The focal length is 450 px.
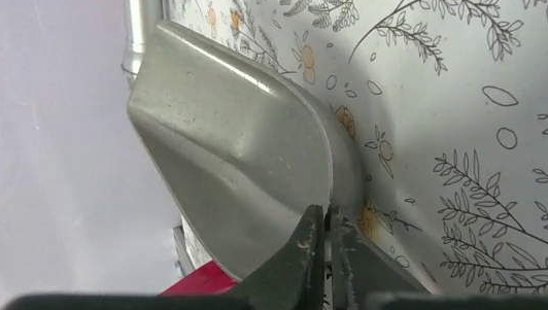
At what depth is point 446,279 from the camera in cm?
14.5

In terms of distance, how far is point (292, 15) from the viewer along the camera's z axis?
209mm

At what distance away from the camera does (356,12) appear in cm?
16.1

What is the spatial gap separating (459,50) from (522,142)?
31 millimetres

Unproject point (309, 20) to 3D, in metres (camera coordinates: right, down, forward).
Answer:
(0.016, -0.059, 0.194)

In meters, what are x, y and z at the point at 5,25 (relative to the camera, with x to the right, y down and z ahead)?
(-0.304, -0.149, 0.551)

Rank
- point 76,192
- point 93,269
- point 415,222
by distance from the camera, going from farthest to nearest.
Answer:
point 93,269
point 76,192
point 415,222

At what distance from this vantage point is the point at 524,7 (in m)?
0.098

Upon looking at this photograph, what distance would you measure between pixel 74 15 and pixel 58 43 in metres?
0.040

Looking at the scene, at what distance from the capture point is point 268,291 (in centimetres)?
7.7

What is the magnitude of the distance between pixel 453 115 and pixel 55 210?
0.664 metres

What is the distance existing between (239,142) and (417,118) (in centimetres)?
9.8

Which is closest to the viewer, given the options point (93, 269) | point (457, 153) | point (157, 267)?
point (457, 153)

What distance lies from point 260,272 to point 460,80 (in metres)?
0.078

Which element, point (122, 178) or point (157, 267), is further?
point (157, 267)

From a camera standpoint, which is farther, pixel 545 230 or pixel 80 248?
pixel 80 248

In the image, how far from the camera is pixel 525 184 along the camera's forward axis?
0.353ft

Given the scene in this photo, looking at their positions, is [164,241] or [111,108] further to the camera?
[164,241]

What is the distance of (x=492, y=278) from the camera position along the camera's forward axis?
0.126 metres

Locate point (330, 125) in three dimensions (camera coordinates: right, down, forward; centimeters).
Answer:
(2.2, -1.2, 17.1)

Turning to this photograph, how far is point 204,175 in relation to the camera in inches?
8.92

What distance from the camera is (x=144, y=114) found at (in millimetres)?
243

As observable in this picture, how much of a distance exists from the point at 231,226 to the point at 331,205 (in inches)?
2.76
